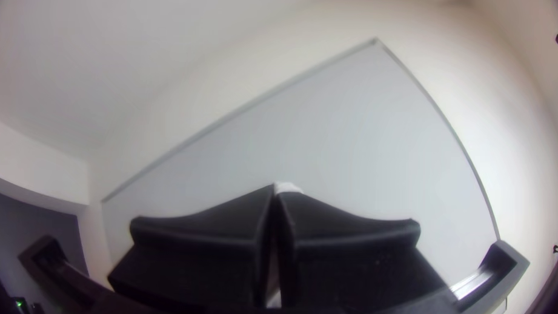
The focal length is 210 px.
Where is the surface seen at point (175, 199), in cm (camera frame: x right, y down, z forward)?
(-44.7, 19.5, 81.5)

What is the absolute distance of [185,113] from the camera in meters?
0.91

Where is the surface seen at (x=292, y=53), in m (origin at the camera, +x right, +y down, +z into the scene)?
(0.063, -0.477, 0.875)

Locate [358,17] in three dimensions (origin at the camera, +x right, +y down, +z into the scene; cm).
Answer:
(43.7, -73.1, 87.2)

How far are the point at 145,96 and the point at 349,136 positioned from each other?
104.7 cm

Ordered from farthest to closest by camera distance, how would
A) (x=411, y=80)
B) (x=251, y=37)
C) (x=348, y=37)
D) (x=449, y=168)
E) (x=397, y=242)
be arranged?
(x=251, y=37) → (x=348, y=37) → (x=411, y=80) → (x=449, y=168) → (x=397, y=242)

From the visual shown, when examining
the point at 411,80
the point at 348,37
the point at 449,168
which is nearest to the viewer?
the point at 449,168

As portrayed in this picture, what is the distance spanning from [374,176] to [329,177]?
16.0 cm

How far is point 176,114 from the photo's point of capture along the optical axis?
0.93 metres

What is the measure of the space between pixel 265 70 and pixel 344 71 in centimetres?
35.1

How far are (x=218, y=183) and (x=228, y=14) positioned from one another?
752 millimetres

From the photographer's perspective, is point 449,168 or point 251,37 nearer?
point 449,168

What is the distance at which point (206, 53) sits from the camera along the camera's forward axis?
90.5 cm

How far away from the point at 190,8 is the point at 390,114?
0.94 meters

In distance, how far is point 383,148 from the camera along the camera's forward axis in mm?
690

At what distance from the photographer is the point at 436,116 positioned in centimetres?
66.3

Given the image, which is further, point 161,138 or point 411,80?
point 161,138

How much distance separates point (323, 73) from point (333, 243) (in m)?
0.90

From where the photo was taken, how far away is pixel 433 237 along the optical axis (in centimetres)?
55.1

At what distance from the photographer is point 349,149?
0.72 m

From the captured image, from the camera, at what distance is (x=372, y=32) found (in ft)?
2.72

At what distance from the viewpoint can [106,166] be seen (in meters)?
0.98

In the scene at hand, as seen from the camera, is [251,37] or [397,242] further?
[251,37]
